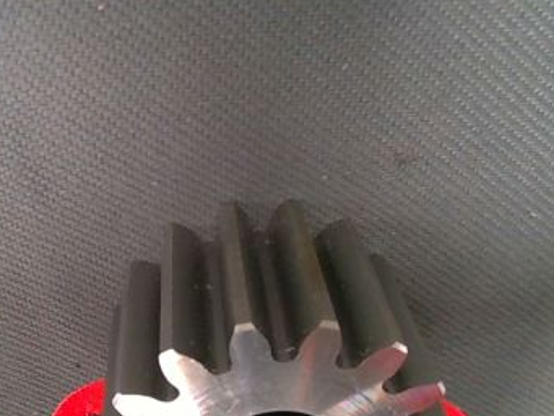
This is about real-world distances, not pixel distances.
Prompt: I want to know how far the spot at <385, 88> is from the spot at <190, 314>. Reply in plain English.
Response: The spot at <190, 314> lies at a distance from the spot at <385, 88> of about 1.4 inches.

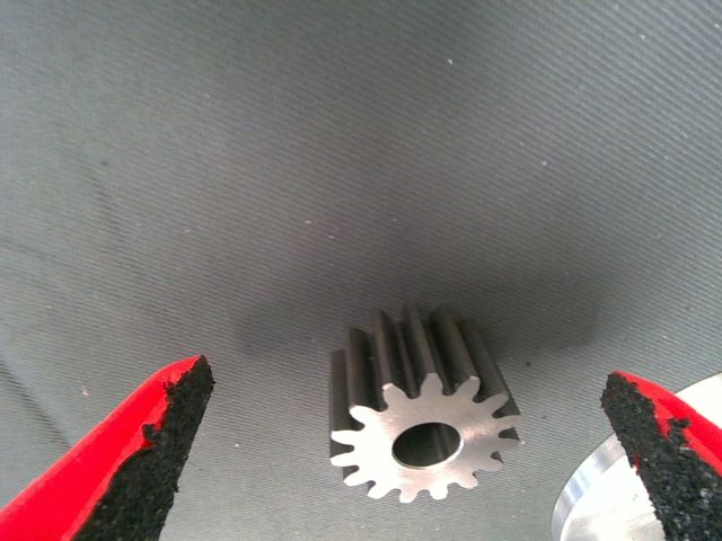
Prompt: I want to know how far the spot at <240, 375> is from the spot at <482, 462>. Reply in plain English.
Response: The spot at <482, 462> lies at a distance from the spot at <240, 375> of about 2.4 inches.

